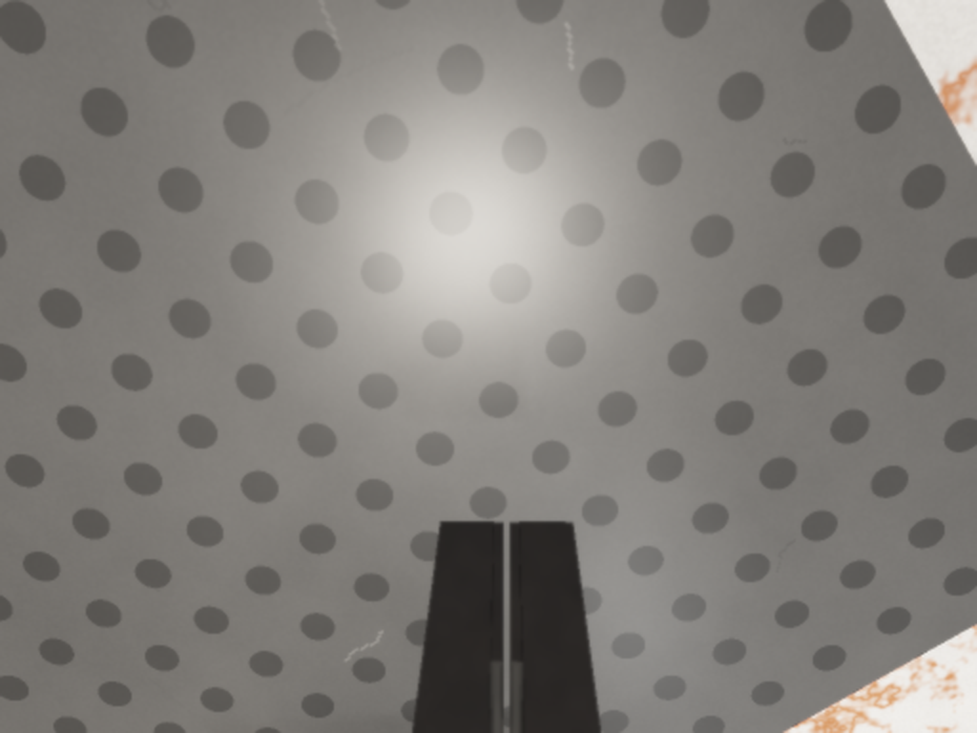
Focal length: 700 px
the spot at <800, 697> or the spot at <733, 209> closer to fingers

The nearer one: the spot at <733, 209>.

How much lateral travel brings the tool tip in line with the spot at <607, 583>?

2.2 centimetres to the right or so.

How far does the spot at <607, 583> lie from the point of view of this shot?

That's 15.2 centimetres.

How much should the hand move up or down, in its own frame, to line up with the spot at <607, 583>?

Go 2.7 centimetres down.

